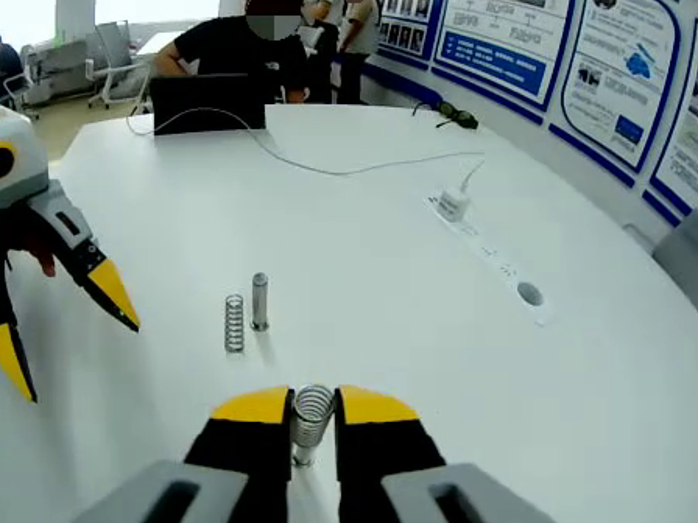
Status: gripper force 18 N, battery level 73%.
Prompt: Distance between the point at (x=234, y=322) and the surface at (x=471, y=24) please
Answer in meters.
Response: 2.751 meters.

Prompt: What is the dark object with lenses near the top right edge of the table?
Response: It appears to be a pair of dark glasses.

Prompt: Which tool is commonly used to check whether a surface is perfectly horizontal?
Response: A spirit level

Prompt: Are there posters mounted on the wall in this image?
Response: Yes, several posters are mounted on the wall.

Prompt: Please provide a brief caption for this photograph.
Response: Robotic grippers working over a white table

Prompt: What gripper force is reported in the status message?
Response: 18 N

